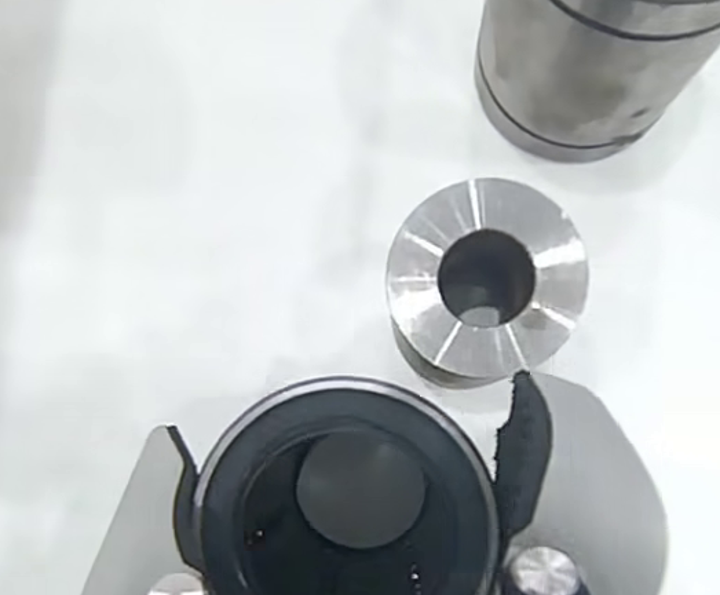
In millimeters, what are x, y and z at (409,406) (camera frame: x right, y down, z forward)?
(7, 18, 105)

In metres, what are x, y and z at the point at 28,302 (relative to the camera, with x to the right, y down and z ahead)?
(-0.093, 0.001, 0.185)

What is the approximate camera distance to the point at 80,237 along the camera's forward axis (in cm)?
18.7

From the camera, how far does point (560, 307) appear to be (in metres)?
0.124

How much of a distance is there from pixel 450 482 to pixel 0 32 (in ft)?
0.604

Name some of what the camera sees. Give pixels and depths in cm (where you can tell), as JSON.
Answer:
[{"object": "tall bearing", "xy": [605, 8], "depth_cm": 11.7}, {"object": "held bearing", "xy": [350, 524]}]

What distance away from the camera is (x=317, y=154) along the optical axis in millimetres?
185

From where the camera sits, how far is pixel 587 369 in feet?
0.549

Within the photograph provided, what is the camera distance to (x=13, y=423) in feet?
0.590

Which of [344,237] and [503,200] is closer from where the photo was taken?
[503,200]

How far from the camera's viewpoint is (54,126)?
19.3 cm

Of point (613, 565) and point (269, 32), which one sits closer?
point (613, 565)

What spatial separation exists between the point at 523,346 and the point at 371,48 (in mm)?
103

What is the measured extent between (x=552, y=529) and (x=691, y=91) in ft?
0.444

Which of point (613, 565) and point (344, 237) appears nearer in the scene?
point (613, 565)

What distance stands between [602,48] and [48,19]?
15.3cm

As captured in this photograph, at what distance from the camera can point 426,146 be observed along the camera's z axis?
183 mm

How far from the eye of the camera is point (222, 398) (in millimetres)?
176
